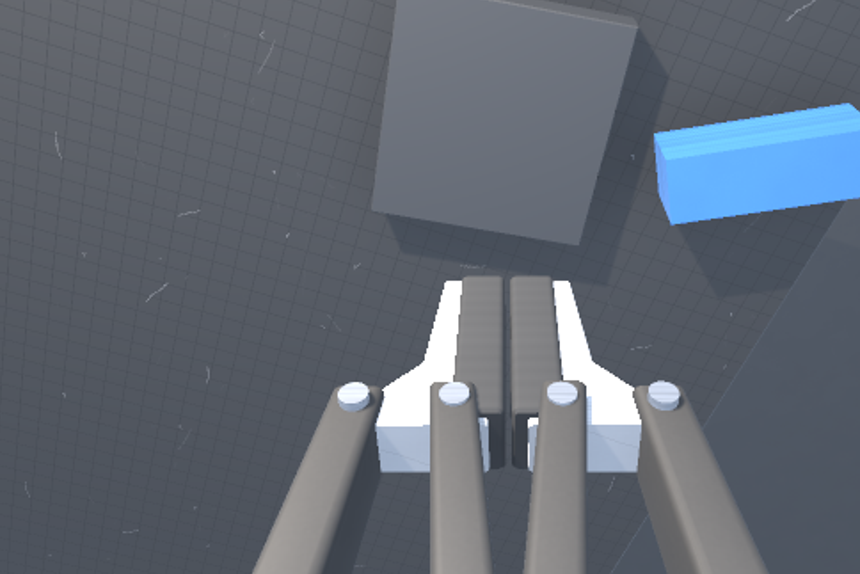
**Which direction, left or right, aligns the end effector with the block @ [766, 164]? Format: JSON**
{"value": "right"}

**Which direction, left or right, aligns the end effector with the surface at [272, 39]? Format: JSON**
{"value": "left"}

**Which direction, left or right, aligns the end effector with the surface at [265, 473]? Format: JSON**
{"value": "left"}

**Which direction, left or right, aligns the end effector with the surface at [134, 354]? Format: JSON**
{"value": "left"}

**In the wrist-mounted camera's picture, how far above or below the tool's aim does the surface at [134, 354] appear in centimeters? Format: JSON Count up as positive.**
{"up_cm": -21.6}

**I'd like the distance from the camera to the box @ [498, 109]. [centimeters] Format: JSON**
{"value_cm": 35.8}

